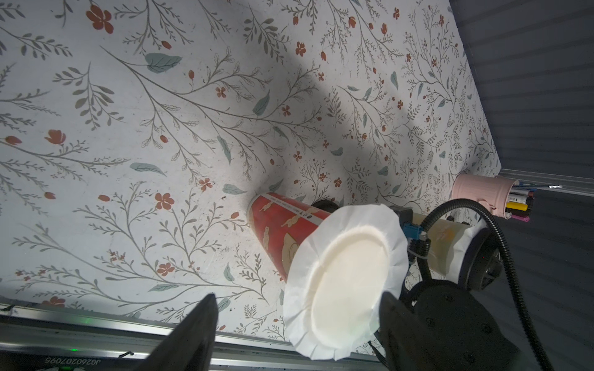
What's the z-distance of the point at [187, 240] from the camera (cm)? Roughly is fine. About 25 cm.
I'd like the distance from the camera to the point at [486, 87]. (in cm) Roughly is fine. About 54 cm.
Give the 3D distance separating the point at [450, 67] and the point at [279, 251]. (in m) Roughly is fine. About 0.56 m.
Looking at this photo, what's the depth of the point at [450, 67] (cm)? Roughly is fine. About 48 cm.
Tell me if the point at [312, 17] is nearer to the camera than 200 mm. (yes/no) No.
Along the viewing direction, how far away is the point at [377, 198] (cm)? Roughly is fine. About 43 cm.
